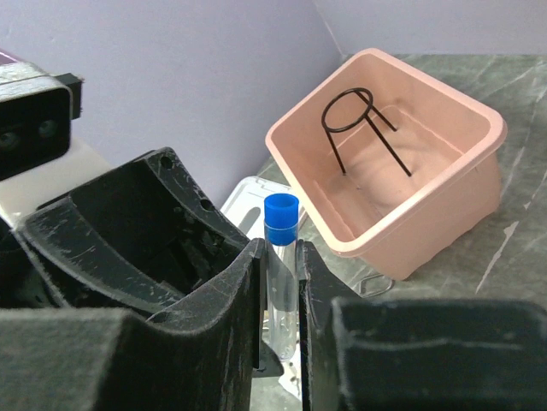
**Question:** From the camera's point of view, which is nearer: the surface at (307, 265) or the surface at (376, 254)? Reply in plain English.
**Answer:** When the surface at (307, 265) and the surface at (376, 254) are compared by distance to the camera, the closer is the surface at (307, 265).

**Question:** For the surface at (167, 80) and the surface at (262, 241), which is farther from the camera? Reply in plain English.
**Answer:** Between the surface at (167, 80) and the surface at (262, 241), the greater distance from the camera belongs to the surface at (167, 80).

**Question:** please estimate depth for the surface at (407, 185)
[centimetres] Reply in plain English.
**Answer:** The surface at (407, 185) appears at a camera distance of 54.0 cm.

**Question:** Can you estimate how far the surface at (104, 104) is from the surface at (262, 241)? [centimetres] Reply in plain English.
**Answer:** The segment joining the surface at (262, 241) and the surface at (104, 104) has a length of 58.4 cm.

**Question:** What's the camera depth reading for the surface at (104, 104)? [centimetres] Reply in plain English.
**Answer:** The distance from the camera to the surface at (104, 104) is 62.6 cm.

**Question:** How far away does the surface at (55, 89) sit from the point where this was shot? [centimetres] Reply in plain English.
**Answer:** The surface at (55, 89) lies at roughly 16.6 cm from the camera.

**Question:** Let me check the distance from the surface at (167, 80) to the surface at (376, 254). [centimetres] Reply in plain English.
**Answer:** The straight-line distance between the surface at (167, 80) and the surface at (376, 254) is 49.1 cm.

